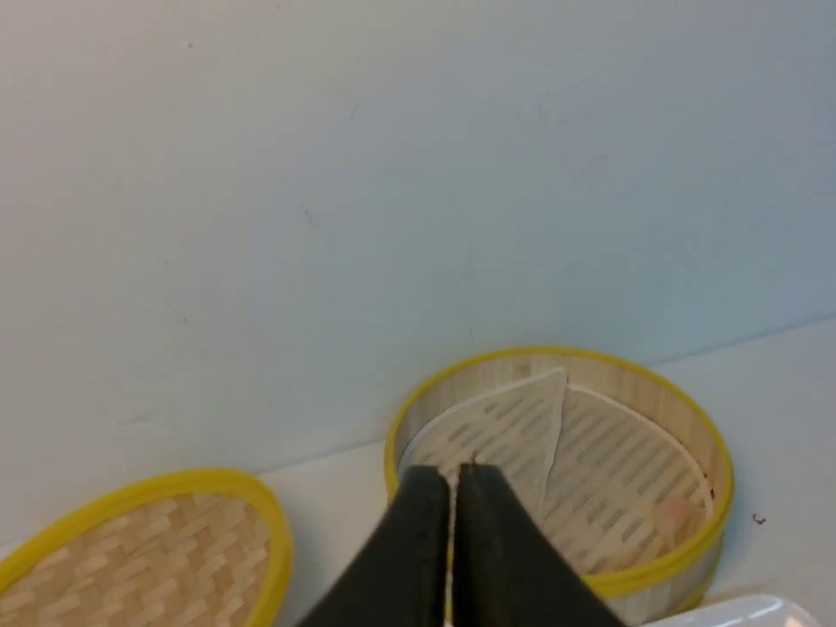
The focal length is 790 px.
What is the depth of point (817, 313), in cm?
84.7
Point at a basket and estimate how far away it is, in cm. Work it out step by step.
Location: (601, 440)
Opposite edges: (425, 382), (721, 541)
Size in the image = √((721 - 425)² + (541 - 382)²) = 336 px
Physical size ≈ 25.9 cm
Depth = focal length × physical size / size in the image = 790 × 25.9 / 336 = 60.9 cm
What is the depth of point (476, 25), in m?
0.53
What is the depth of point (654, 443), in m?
0.66
